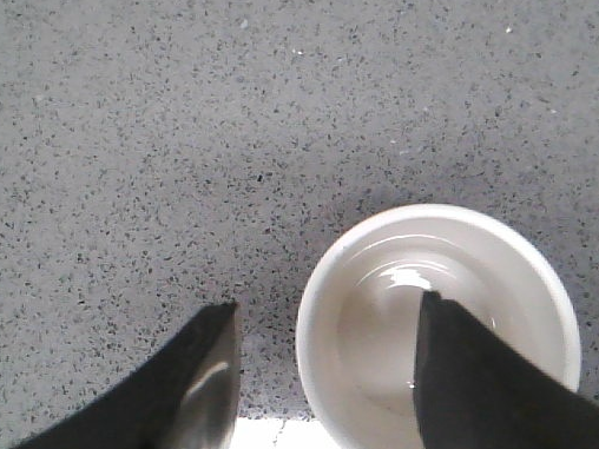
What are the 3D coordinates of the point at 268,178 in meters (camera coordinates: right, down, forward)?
(-0.016, -0.024, 0.305)

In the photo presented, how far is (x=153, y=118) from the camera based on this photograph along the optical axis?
31.8 cm

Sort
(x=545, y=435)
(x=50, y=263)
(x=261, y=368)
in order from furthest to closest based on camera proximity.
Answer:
(x=50, y=263)
(x=261, y=368)
(x=545, y=435)

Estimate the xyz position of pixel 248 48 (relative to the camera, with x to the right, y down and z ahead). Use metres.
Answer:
(-0.028, -0.097, 0.320)

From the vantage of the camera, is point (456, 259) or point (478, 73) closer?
point (456, 259)

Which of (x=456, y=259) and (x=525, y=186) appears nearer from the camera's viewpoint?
(x=456, y=259)

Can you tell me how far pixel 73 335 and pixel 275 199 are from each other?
12.2cm

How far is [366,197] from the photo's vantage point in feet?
0.974

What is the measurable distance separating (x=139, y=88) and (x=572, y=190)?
235 mm

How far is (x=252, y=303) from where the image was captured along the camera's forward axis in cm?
29.4

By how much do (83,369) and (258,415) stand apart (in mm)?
91

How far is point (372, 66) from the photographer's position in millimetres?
309

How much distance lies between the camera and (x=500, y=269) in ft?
0.710

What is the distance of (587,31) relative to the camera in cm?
29.9

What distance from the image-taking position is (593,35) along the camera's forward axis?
0.298 meters

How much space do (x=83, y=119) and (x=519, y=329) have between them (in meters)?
0.247

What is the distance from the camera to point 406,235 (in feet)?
0.723

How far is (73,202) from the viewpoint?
0.314 metres

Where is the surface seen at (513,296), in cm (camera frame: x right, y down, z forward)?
(8.1, 2.7, 21.8)

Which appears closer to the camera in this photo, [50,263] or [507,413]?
[507,413]

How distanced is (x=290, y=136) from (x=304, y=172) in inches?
0.86

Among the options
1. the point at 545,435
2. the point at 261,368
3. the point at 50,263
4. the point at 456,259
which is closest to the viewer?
the point at 545,435

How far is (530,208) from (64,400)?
0.820ft
